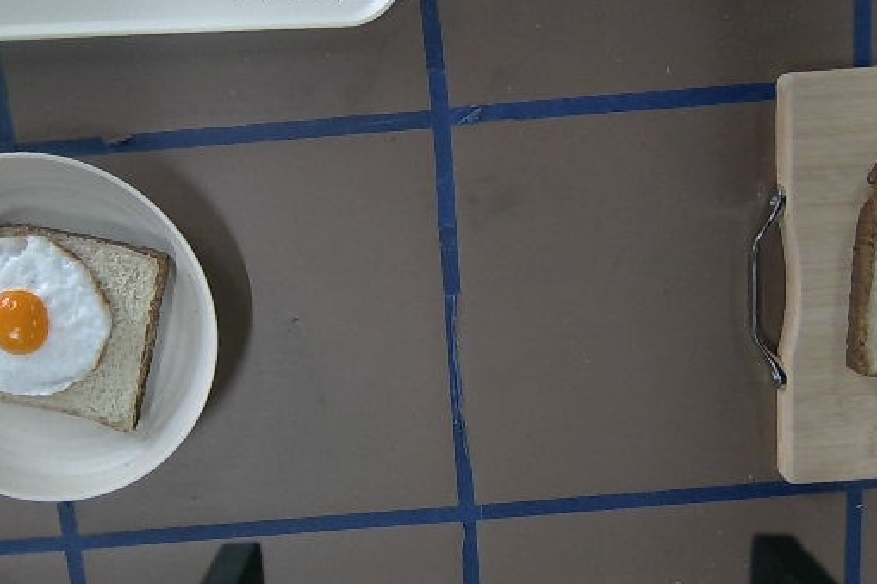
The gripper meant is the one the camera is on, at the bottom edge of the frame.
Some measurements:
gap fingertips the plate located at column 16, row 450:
41.2 cm
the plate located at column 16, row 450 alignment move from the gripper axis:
left by 26.5 cm, down by 7.8 cm
